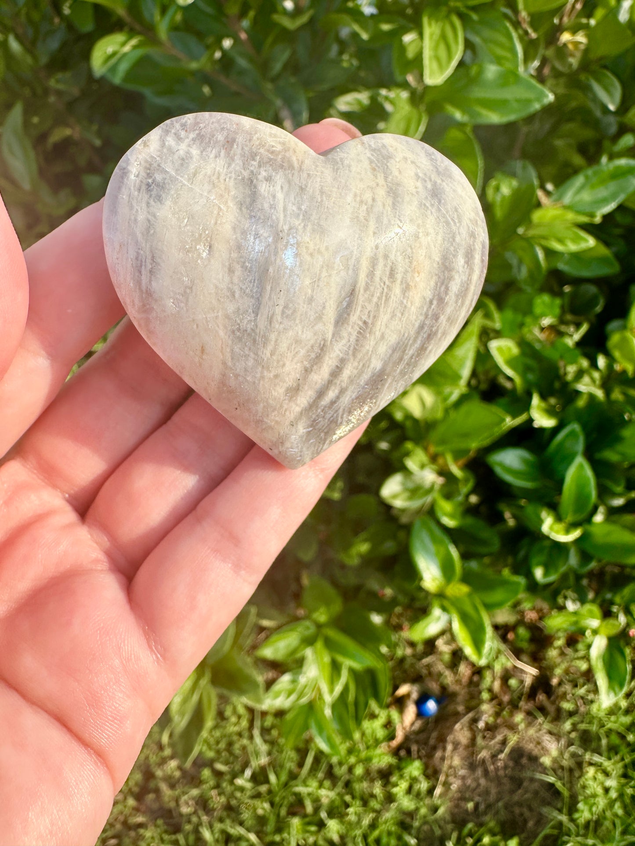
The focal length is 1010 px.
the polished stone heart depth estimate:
16 cm
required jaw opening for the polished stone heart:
6 cm
